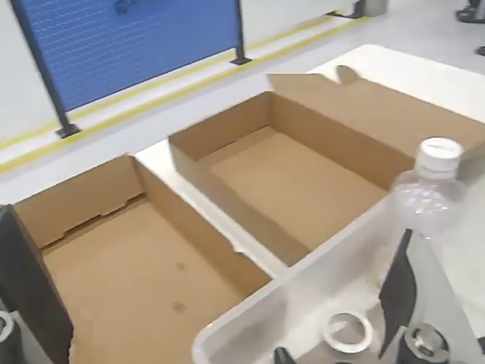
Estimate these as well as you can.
Q: What's the depth of the white cap in this frame?
A: 28.4 cm.
Q: Tell me how wide the white cap is.
A: 3.1 cm.
Q: Determine the distance from the white tape roll at (348, 324) to the white cap at (438, 158).
A: 18.9 cm.
Q: How far from the camera would you say the white tape roll is?
A: 38.4 cm.
